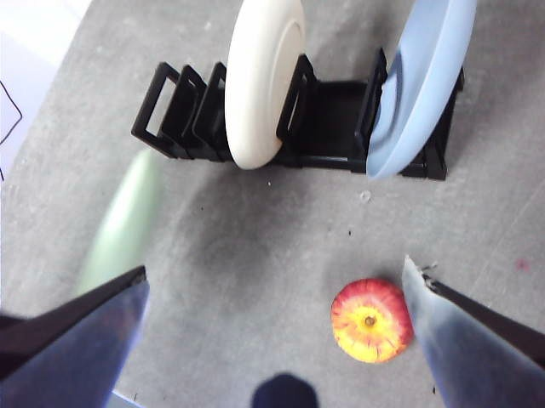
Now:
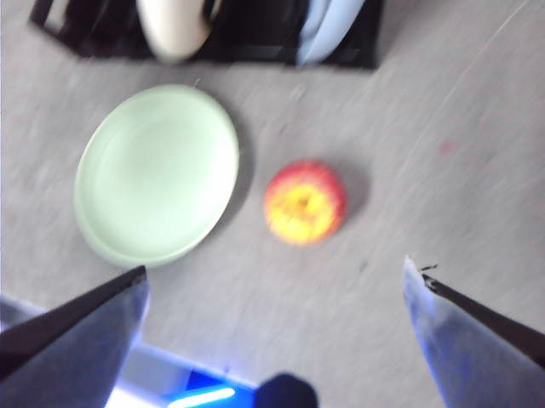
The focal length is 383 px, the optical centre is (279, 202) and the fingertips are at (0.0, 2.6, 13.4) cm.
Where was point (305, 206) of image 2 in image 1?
[373, 325]
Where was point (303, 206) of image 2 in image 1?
[370, 328]
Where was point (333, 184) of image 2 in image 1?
[400, 309]
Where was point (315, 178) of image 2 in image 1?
[382, 299]
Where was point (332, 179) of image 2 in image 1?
[399, 304]
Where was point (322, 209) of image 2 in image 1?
[389, 333]
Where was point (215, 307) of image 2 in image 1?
out of view
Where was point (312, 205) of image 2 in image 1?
[380, 325]
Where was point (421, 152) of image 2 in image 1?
[495, 269]
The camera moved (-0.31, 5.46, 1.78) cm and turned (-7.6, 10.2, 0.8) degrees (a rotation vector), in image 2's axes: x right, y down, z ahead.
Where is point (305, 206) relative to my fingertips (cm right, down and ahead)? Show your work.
Same point in image 1: (373, 325)
Lens distortion: small
With the camera's turn undone = (373, 325) rotated by (7.6, -10.2, -0.8) degrees = (302, 268)
Parallax in y = 268 - 206 = 62 px
Pixels from centre = 268 - 202 = 66 px
Depth = (focal length · move down - pixels from centre · move ahead) / parallax = (383 · 5.46 - 66 · 1.78) / 62 = (2091.18 - 117.48) / 62 = 1973.7 / 62 = 31.8 cm
Right of the camera = (x - centre x) · depth / focal length = (305 - 279) · 31.8 / 383 = 2.2 cm
Down from the camera = (y - centre y) · depth / focal length = (206 - 202) · 31.8 / 383 = 0.3 cm
Offset = (right, down, depth) - fingertips = (2.2, 0.3, 31.8) - (0.0, 2.6, 13.4) = (2.2, -2.3, 18.4) cm
Between the fingers? no
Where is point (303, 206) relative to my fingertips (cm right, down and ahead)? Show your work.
Same point in image 1: (370, 328)
Lens distortion: small
With the camera's turn undone = (370, 328) rotated by (7.6, -10.2, -0.8) degrees = (300, 270)
Parallax in y = 270 - 206 = 64 px
Pixels from centre = 270 - 202 = 68 px
Depth = (focal length · move down - pixels from centre · move ahead) / parallax = (383 · 5.46 - 68 · 1.78) / 64 = (2091.18 - 121.04) / 64 = 1970.14 / 64 = 30.8 cm
Right of the camera = (x - centre x) · depth / focal length = (303 - 279) · 30.8 / 383 = 1.9 cm
Down from the camera = (y - centre y) · depth / focal length = (206 - 202) · 30.8 / 383 = 0.3 cm
Offset = (right, down, depth) - fingertips = (1.9, 0.3, 30.8) - (0.0, 2.6, 13.4) = (1.9, -2.3, 17.4) cm
Between the fingers? no
